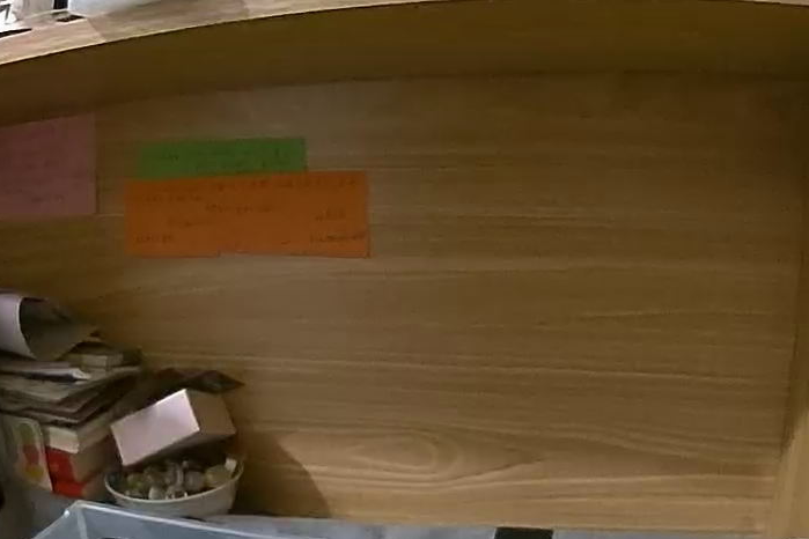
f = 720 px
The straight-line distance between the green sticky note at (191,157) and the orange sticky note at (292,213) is 3.8 in.
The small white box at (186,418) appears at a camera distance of 19.2 in.
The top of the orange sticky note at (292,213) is 9.8 in above the tabletop.
